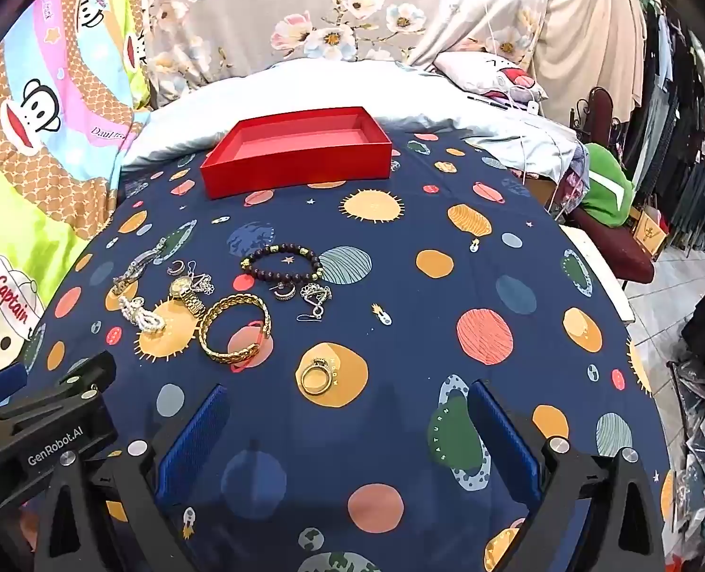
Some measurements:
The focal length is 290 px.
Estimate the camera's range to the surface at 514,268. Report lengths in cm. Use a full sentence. In this image, the depth of the surface at 514,268 is roughly 24.9 centimetres.
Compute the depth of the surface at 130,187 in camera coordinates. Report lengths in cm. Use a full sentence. Looking through the camera, the surface at 130,187 is about 51.4 centimetres away.
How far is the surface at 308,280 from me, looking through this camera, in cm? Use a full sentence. The depth of the surface at 308,280 is 23.4 centimetres.
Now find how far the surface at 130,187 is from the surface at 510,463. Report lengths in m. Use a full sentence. Measured point to point, the surface at 510,463 and the surface at 130,187 are 0.778 metres apart.
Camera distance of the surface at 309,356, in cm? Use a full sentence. In camera coordinates, the surface at 309,356 has a depth of 19.3 centimetres.
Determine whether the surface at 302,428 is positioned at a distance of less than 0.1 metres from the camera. No
